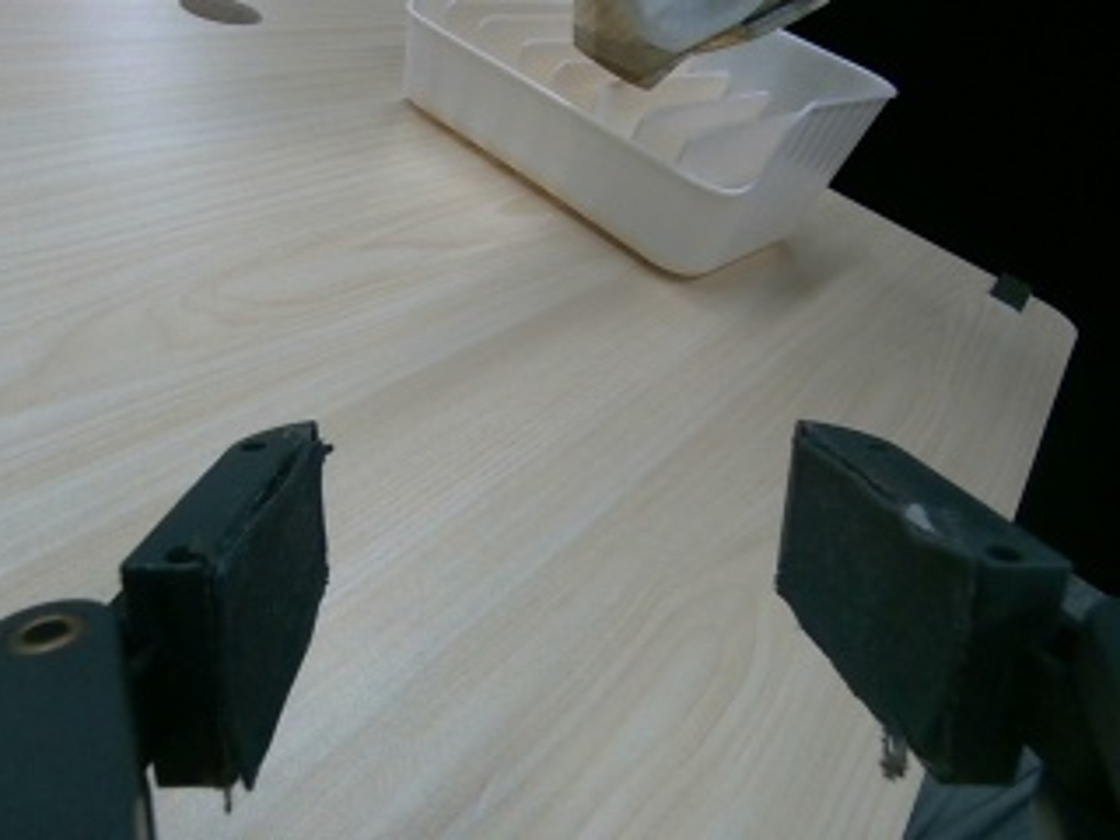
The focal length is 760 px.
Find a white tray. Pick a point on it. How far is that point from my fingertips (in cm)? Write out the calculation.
Where the fingertips would meet: pixel (561, 470), depth ≈ 11.4 cm
White tray: pixel (691, 162), depth ≈ 33.3 cm
Ahead = object depth - fingertip depth = 33.3 - 11.4 = 21.9 cm
Right of the fingertips ≈ 7.6 cm
Down from the fingertips ≈ -12.1 cm
Total distance = √(ahead² + right² + down²) = √(21.9² + 7.6² + (-12.1)²) = 26.1 cm
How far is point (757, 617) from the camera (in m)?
0.225
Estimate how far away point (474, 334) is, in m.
0.292
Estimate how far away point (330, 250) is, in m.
0.310
